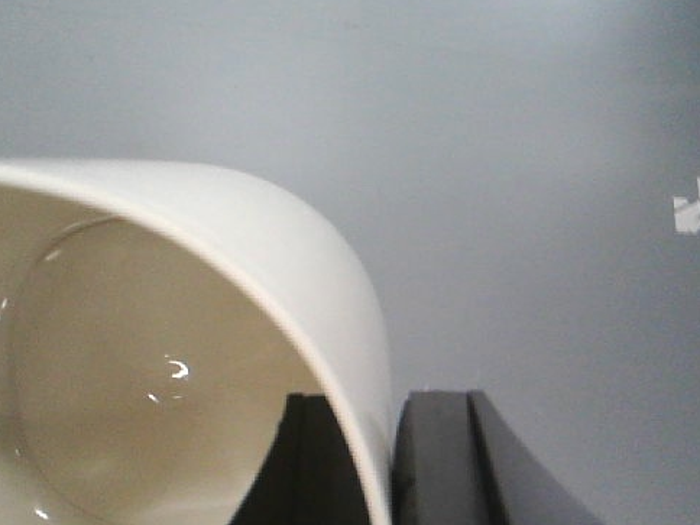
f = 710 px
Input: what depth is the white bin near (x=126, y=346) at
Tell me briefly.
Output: 18 cm, roughly.
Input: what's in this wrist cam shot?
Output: A round white container seen from above at the left, with shiny glints inside it, dark gripper fingers at the bottom edge, and a plain grey surface behind.
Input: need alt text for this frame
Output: Close-up of a white rounded container and dark gripper fingers over a grey surface.
